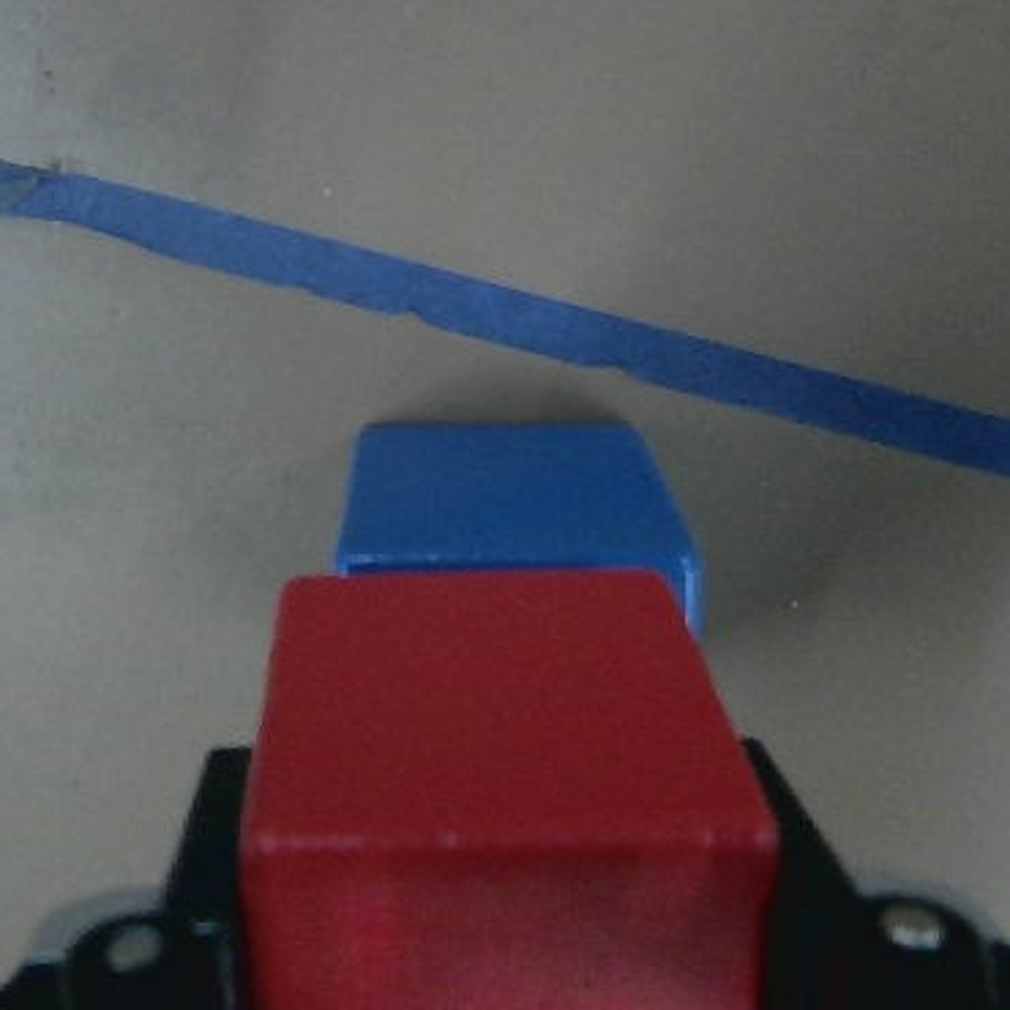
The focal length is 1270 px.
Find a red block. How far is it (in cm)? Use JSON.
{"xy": [506, 812], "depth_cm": 11.8}
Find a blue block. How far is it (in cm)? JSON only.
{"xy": [560, 492], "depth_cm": 18.9}
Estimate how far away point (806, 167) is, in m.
0.202
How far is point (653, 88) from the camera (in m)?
0.199
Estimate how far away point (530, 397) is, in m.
0.215
